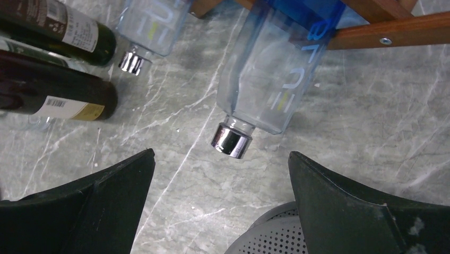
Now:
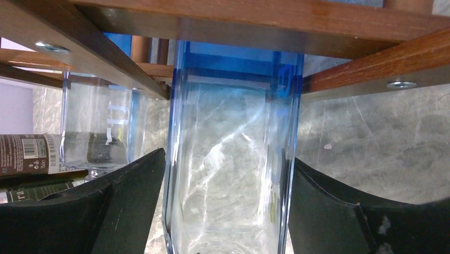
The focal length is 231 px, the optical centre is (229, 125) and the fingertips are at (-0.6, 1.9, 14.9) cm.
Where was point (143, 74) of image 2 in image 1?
out of view
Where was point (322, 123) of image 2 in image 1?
[319, 69]
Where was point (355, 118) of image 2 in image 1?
[340, 71]
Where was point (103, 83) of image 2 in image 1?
out of view
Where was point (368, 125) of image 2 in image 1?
[346, 78]
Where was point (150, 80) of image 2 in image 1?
out of view
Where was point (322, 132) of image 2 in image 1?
[316, 75]
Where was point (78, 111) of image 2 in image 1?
out of view
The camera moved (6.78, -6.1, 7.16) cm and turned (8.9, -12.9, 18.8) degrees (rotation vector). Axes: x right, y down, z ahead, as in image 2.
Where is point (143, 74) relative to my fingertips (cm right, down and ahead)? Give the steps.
Match in image 1: out of view, so can't triangulate
Depth ≈ 14.0 cm
Right of the camera = (x − centre x) × depth / focal length = (143 − 229) × 14.0 / 231 = -5.2 cm
Down from the camera = (y − centre y) × depth / focal length = (74 − 125) × 14.0 / 231 = -3.1 cm
Offset = (right, down, depth) − fingertips = (-5.2, -3.1, 14.0) − (-0.6, 1.9, 14.9) = (-4.6, -5.0, -0.9) cm
Would the fingertips close on that exact spot? no
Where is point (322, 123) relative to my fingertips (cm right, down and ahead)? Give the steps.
Match in image 1: (319, 69)
Lens distortion: small
Corrected for the turn = (319, 69) rotated by (-8.9, 12.9, -18.8) degrees = (360, 65)
Shift in y = 65 − 123 = -58 px
Pixels from centre = 65 − 125 = -60 px
Depth = (focal length × move down − pixels from centre × move ahead) / shift = (231 × (-6.1) − (-60) × 7.16) / (-58) = (-1409.1 − (-429.6)) / (-58) = -979.5 / (-58) = 16.9 cm
Right of the camera = (x − centre x) × depth / focal length = (322 − 229) × 16.9 / 231 = 6.8 cm
Down from the camera = (y − centre y) × depth / focal length = (123 − 125) × 16.9 / 231 = -0.1 cm
Offset = (right, down, depth) − fingertips = (6.8, -0.1, 16.9) − (-0.6, 1.9, 14.9) = (7.4, -2.0, 2.0) cm
Would the fingertips close on that exact spot? no
